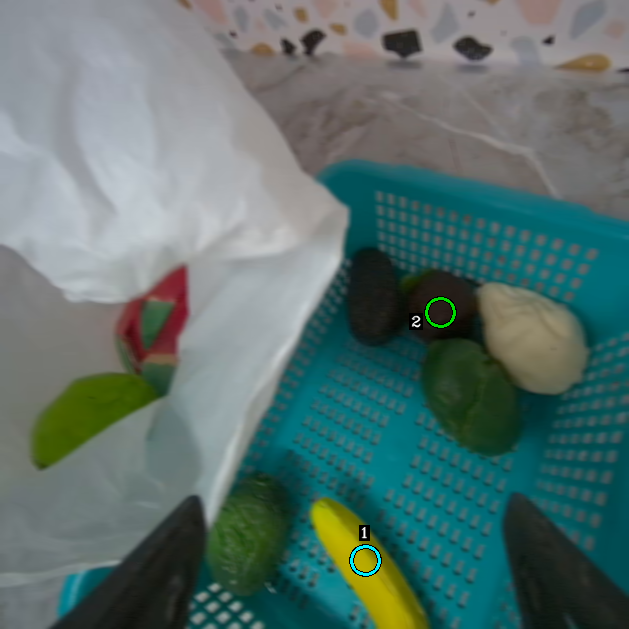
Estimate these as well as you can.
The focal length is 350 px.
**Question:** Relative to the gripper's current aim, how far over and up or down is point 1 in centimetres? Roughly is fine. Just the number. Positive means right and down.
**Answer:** (1, 16)

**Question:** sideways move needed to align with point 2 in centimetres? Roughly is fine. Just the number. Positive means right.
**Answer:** 7

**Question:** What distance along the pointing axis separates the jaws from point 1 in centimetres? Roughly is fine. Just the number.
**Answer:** 8

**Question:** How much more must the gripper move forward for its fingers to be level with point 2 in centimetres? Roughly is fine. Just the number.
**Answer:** 19

